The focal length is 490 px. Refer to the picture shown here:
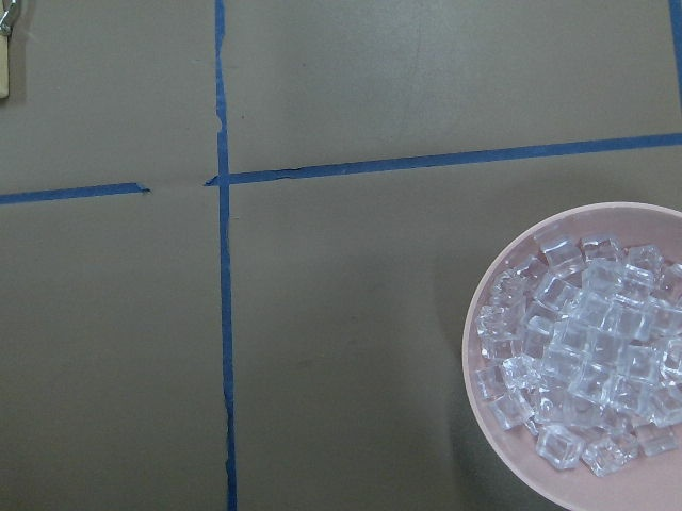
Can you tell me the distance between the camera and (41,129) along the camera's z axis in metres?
0.489

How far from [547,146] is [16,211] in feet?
1.654

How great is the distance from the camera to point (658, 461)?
34.8 cm

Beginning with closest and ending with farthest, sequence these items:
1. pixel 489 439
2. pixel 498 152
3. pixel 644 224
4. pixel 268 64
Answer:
pixel 489 439 < pixel 644 224 < pixel 498 152 < pixel 268 64

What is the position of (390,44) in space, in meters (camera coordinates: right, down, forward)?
(0.044, -0.191, 0.448)

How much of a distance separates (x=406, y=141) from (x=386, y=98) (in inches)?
1.72

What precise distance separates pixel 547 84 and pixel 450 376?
10.44 inches

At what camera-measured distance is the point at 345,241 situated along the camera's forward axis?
1.442 feet

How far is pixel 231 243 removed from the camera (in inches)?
17.86

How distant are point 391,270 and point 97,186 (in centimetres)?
29.4

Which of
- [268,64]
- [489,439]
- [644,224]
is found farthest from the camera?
[268,64]

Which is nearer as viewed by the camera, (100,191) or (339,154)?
(339,154)

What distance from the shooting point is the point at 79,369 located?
464mm

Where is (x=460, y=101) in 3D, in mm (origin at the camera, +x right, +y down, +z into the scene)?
(105, -135, 435)

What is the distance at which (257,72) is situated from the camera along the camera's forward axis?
463 mm

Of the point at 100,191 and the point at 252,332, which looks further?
the point at 100,191

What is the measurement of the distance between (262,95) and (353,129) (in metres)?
0.092

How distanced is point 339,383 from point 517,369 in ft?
0.495

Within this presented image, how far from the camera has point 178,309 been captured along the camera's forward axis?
0.455 metres

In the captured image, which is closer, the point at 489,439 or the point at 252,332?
the point at 489,439

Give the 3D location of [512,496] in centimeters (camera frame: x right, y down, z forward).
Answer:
(13.9, 19.9, 40.2)

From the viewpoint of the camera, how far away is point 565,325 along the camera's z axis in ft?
1.179

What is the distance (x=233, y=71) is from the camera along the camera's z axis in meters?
0.466
